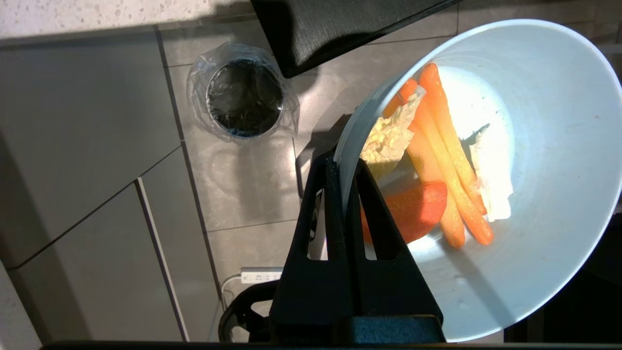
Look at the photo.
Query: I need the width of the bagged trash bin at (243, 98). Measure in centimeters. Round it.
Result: 25 cm
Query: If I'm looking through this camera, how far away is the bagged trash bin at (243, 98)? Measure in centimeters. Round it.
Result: 83 cm
